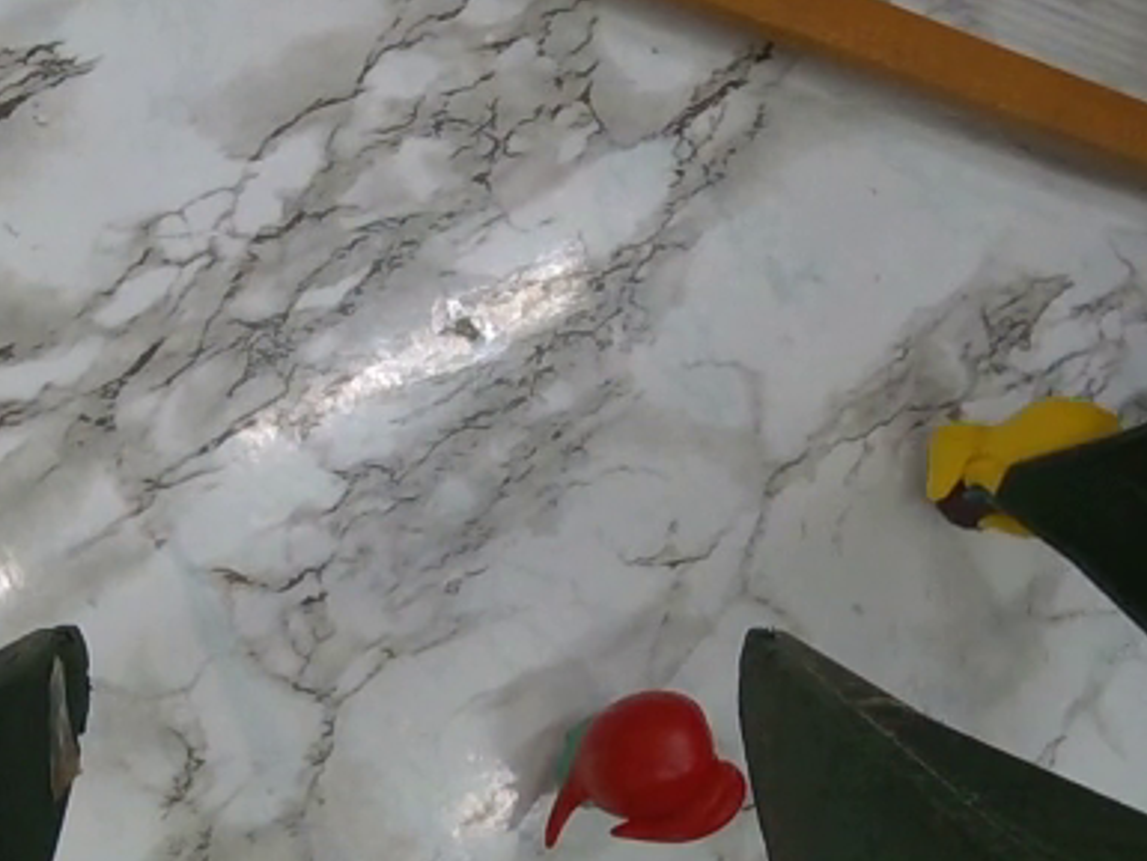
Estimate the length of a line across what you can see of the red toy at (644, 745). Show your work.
Real size ≈ 3.4 cm
Edges: (643, 692), (646, 838)
Size in the image = √((646 − 643)² + (838 − 692)²) = 146 px
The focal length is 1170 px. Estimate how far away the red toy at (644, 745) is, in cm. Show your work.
Depth = focal length × real size ÷ size in the image = 1170 × 3.4 ÷ 146 = 27.2 cm
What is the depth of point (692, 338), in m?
0.34
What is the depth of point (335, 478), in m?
0.31
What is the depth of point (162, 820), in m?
0.29
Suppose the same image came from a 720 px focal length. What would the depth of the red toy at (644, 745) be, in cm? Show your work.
Depth = focal length × real size ÷ size in the image = 720 × 3.4 ÷ 146 = 16.8 cm
